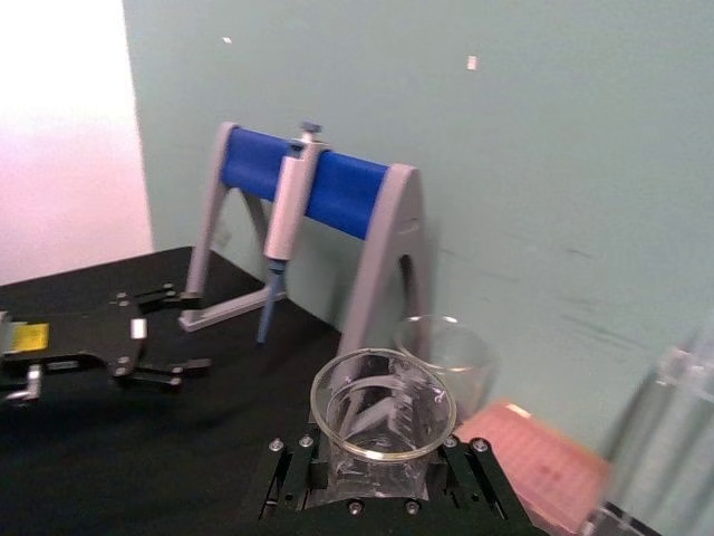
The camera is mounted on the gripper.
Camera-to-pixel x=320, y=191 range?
Around 435 millimetres
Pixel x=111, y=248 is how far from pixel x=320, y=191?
Around 833 millimetres
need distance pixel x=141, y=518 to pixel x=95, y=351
Around 140 millimetres
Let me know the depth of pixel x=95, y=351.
Around 350 millimetres
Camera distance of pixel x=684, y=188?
Around 309 millimetres
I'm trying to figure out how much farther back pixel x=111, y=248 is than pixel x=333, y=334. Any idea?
Around 428 millimetres
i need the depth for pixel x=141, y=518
Around 352 millimetres
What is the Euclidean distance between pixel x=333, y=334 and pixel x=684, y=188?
Around 441 millimetres
